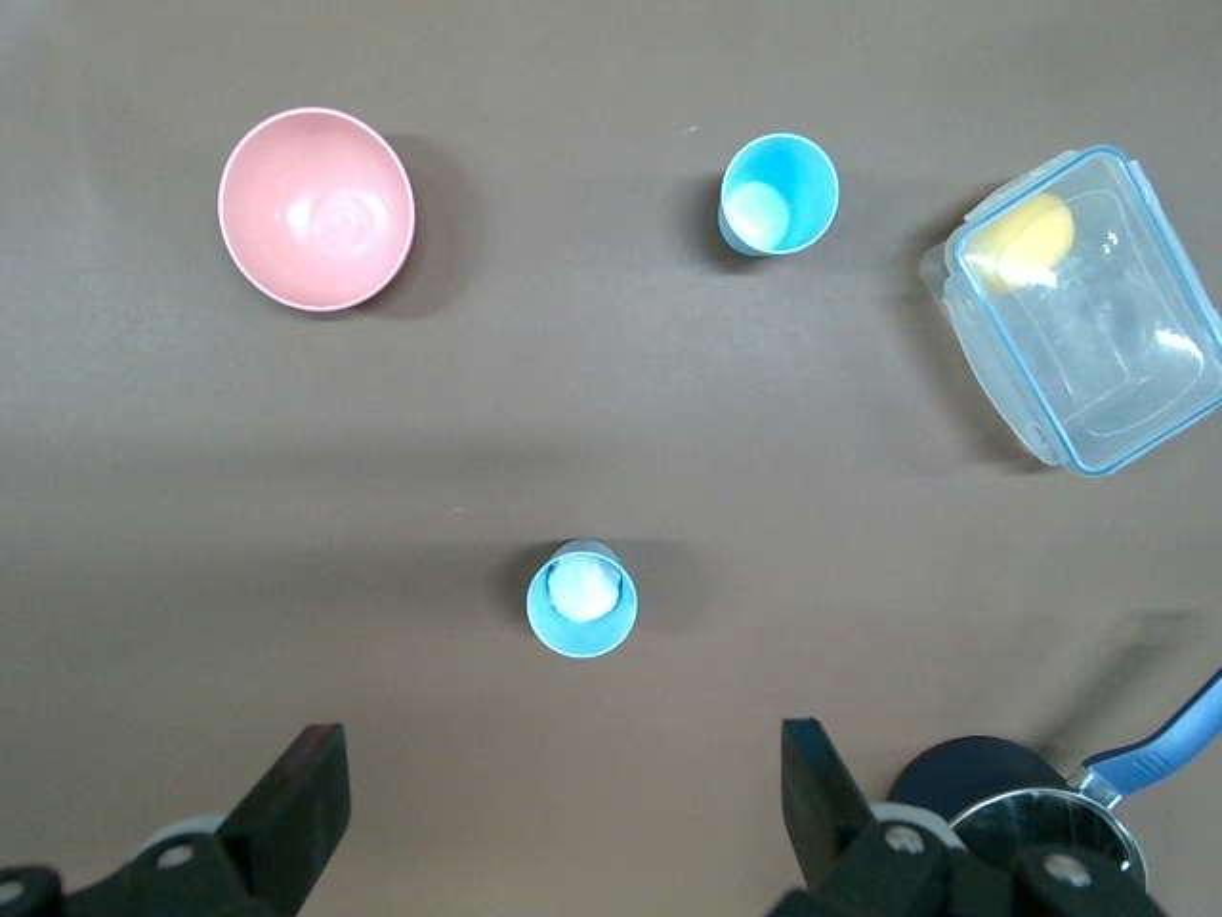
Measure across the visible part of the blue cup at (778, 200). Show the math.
Physical size ≈ 8.6 cm
Edges: (778, 134), (778, 255)
Apparent size = 255 − 134 = 121 px
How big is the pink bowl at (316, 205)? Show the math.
Physical size ≈ 13.3 cm
Edges: (259, 124), (372, 294)
Apparent size = √((372 − 259)² + (294 − 124)²) = 204 px
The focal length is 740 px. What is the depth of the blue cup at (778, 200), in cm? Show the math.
Depth = focal length × physical size ÷ apparent size = 740 × 8.6 ÷ 121 = 52.6 cm
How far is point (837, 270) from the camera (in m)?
0.562
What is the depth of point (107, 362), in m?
0.567
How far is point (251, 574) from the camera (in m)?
0.590
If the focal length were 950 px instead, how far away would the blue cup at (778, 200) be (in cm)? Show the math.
Depth = focal length × physical size ÷ apparent size = 950 × 8.6 ÷ 121 = 67.5 cm
